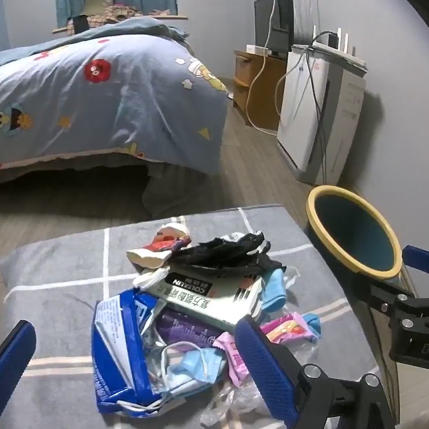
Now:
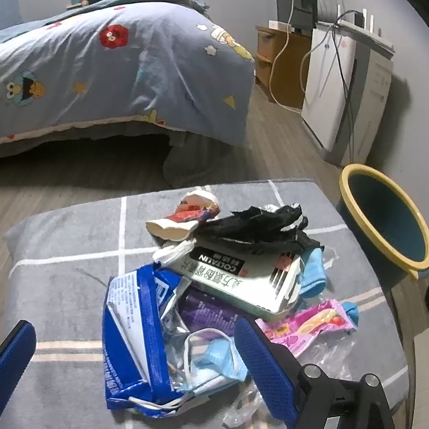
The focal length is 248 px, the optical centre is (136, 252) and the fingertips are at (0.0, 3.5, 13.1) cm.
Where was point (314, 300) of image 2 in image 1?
[277, 314]
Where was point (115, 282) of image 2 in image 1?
[101, 305]
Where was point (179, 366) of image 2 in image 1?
[158, 375]
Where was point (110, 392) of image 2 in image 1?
[100, 399]
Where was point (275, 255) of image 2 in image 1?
[238, 277]
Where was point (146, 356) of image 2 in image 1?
[130, 366]
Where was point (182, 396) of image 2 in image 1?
[162, 397]
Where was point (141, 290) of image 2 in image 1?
[124, 311]
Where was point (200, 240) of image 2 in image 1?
[173, 267]
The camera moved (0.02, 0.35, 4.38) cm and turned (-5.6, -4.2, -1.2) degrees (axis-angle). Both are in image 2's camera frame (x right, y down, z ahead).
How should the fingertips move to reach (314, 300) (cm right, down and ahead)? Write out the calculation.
Same point in image 1: (277, 314)
Lens distortion: too large to triangulate
Depth ≈ 22.2 cm
Right of the camera ≈ 20.0 cm
Down from the camera ≈ 5.4 cm
Offset = (right, down, depth) − fingertips = (20.0, 5.4, 22.2) − (0.0, 3.5, 13.1) = (20.0, 1.9, 9.1) cm
If I closed now, would that point be between the fingertips? no
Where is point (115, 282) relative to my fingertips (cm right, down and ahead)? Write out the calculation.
Same point in image 1: (101, 305)
Lens distortion: small
Corrected for the turn = (101, 305) rotated by (5.6, 4.2, 1.2) degrees = (119, 279)
Parallax in x = 119 − 115 = 4 px, too small to triangulate
Depth ≈ 24.2 cm
Right of the camera = (x − centre x) × depth ÷ focal length = (115 − 136) × 24.2 ÷ 248 = -2.0 cm
Down from the camera = (y − centre y) × depth ÷ focal length = (282 − 252) × 24.2 ÷ 248 = 2.9 cm
Offset = (right, down, depth) − fingertips = (-2.0, 2.9, 24.2) − (0.0, 3.5, 13.1) = (-2.0, -0.6, 11.1) cm
If I closed now, would that point be between the fingertips? no
